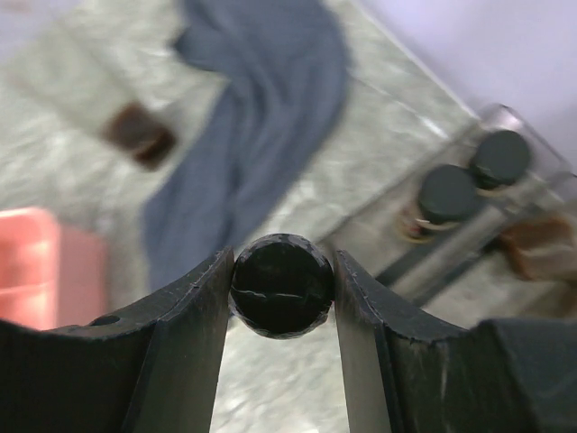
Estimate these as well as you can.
Q: From the camera's point of view, is the surface at column 370, row 119 more than 20 cm away?
A: yes
Q: Verify: the surface at column 522, row 86 has smaller depth from the camera than the surface at column 134, row 338.
A: no
Q: What's the as-the-crow-flies distance from the surface at column 522, row 86 to the surface at column 370, row 119?
A: 14.2 cm
Q: quick q: the surface at column 407, row 141 under 70 cm from the cam?
A: yes
Q: Estimate how far from the lens the surface at column 314, row 270 is.
A: 12.9 cm.
Q: How far into the scene is the surface at column 196, row 277, counting from the camera?
A: The camera is 10.9 cm from the surface at column 196, row 277.
Q: Depth of the surface at column 304, row 132 from the viewer?
A: The camera is 35.9 cm from the surface at column 304, row 132.
